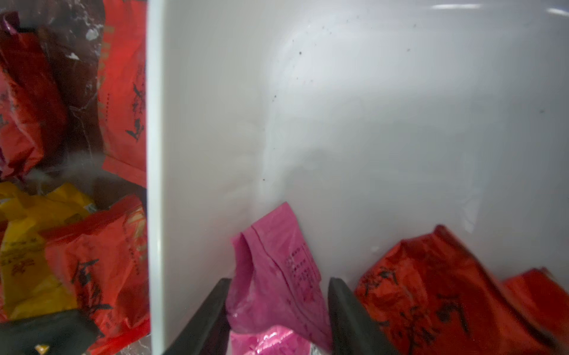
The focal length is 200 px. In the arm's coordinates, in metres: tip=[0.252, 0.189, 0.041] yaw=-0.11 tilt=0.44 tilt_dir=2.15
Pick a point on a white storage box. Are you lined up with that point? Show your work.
White storage box: pixel (386, 114)
Where the gripper would land: (280, 288)
Offset right in the image: about 0.046 m
Offset up in the image: about 0.077 m
Image right, in the arm's axes = (cos(yaw), sin(yaw)) = (cos(-0.11), sin(-0.11)) = (0.994, -0.110)
Image up, in the arm's axes = (-sin(yaw), cos(yaw)) = (0.110, 0.994)
Move = offset right * image right + offset up * image up = 0.046 * (0.994, -0.110) + 0.077 * (0.110, 0.994) = (0.054, 0.071) m
Goal = tip + move = (0.252, 0.189) + (0.054, 0.071) = (0.306, 0.260) m
Distance to move = sqrt(0.054^2 + 0.071^2) = 0.089 m
Lined up (within 0.02 m)? 0.089 >= 0.02, so no
